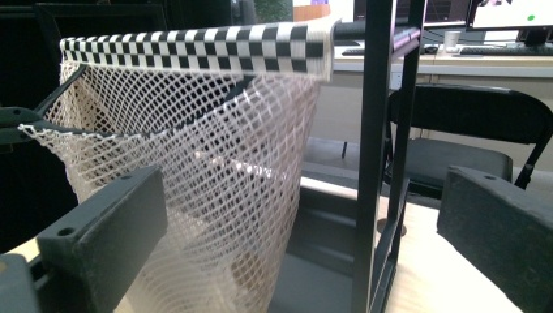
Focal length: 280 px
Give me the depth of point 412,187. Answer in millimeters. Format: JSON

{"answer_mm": 1011}

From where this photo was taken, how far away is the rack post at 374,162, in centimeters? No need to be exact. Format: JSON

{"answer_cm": 16}

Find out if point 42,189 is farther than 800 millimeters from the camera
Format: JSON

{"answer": true}

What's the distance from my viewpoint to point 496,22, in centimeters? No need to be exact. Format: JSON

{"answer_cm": 132}

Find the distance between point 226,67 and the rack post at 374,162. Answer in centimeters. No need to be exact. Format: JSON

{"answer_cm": 10}

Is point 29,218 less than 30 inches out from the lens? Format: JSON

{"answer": false}

